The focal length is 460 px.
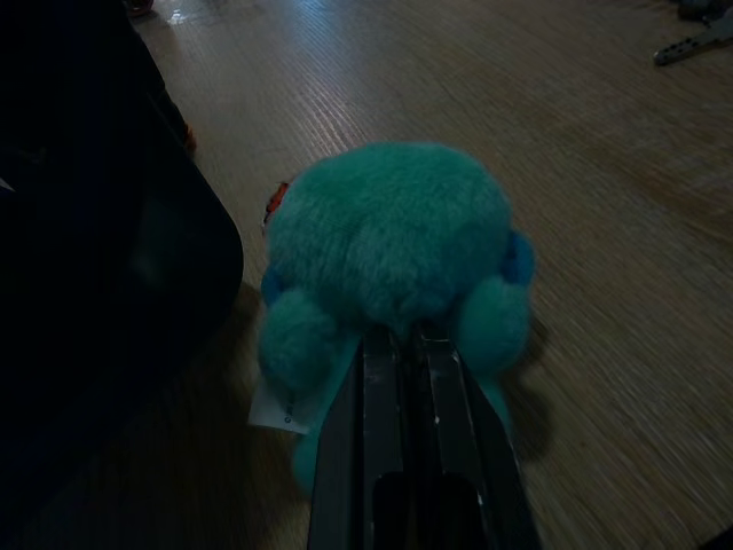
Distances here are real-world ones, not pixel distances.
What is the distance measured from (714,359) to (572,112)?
0.151 metres

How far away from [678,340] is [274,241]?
137mm

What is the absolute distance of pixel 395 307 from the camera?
0.099 meters

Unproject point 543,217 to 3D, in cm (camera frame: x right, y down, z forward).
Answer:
(7.7, -2.6, 19.8)

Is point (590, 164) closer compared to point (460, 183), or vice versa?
point (460, 183)

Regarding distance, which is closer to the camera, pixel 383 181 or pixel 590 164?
pixel 383 181

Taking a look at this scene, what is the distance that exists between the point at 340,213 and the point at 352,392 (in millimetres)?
46

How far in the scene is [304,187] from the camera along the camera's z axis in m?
0.121

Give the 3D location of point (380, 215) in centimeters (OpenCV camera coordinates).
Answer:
(0.3, -1.4, 10.5)

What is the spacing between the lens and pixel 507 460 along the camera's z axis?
0.069m

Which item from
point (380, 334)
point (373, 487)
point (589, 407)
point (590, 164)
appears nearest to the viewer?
point (373, 487)

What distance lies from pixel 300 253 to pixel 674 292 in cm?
13.8

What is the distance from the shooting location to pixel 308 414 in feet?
0.417

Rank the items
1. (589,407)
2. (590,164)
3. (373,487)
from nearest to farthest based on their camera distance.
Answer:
(373,487)
(589,407)
(590,164)

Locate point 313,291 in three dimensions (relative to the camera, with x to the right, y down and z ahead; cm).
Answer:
(-1.3, 0.4, 11.2)

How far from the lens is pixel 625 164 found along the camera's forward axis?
0.685 ft

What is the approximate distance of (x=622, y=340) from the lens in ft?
0.511

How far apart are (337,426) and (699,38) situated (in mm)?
316

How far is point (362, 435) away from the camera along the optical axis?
0.233 ft

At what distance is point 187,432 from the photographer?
0.167 m

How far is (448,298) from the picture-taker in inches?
4.09

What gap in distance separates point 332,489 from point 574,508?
9.7cm

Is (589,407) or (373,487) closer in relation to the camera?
(373,487)
